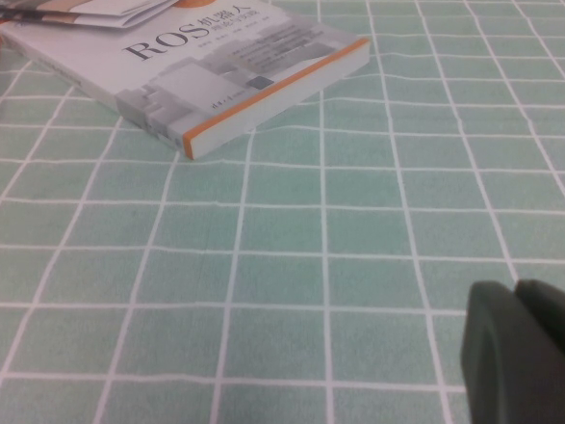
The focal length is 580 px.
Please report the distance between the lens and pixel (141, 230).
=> 31.7 cm
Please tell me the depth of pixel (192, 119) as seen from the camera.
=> 37.0 cm
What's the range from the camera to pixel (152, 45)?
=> 45.4 cm
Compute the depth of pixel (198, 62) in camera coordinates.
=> 43.0 cm
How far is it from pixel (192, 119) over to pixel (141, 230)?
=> 8.9 cm
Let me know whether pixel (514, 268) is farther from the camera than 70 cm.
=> No
